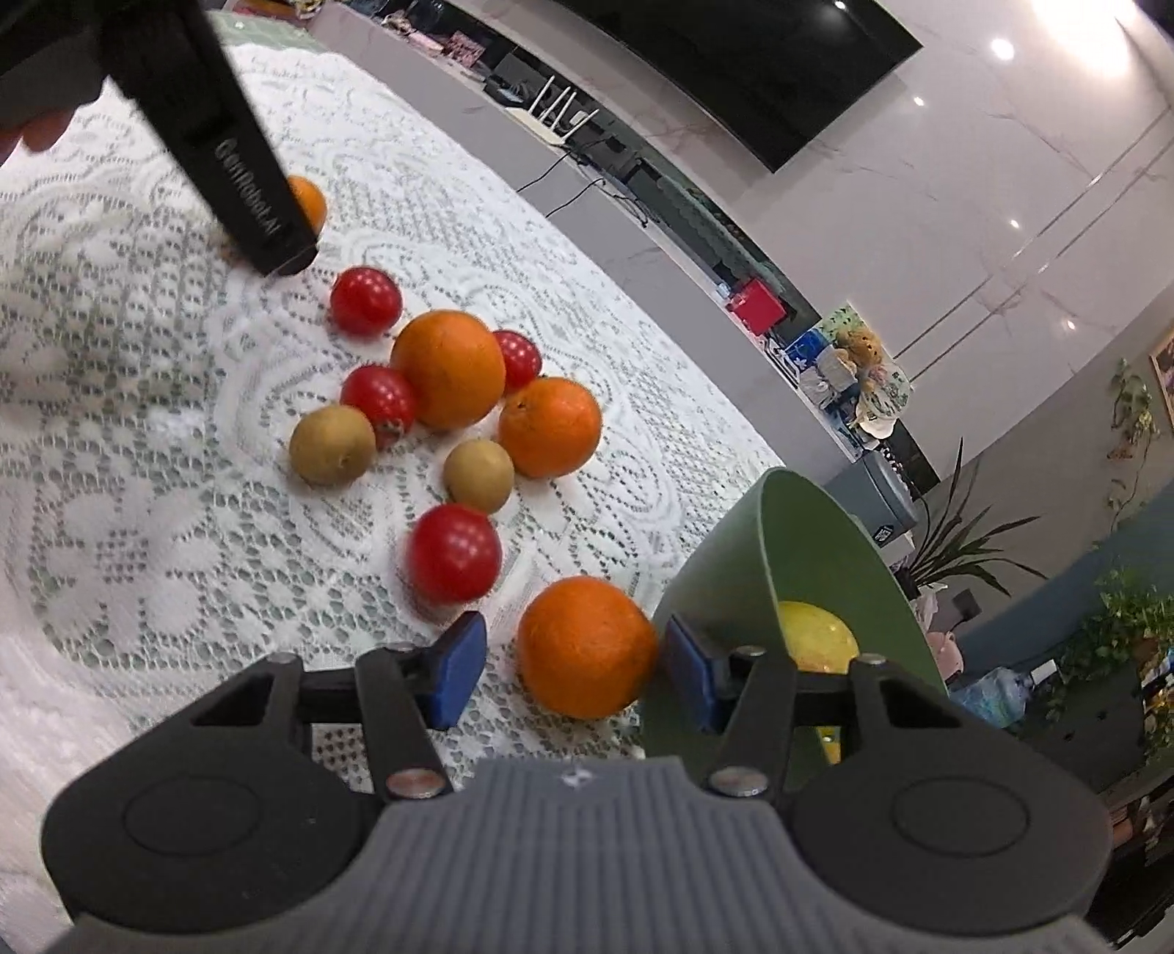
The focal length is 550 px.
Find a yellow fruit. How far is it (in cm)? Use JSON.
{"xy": [478, 468], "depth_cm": 19.1}
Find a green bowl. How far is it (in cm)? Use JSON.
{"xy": [784, 541], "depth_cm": 25.2}
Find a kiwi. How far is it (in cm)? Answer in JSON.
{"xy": [332, 442], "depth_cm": 14.9}
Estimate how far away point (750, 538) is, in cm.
15.7
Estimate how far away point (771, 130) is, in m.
1.259
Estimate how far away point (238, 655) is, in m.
0.116
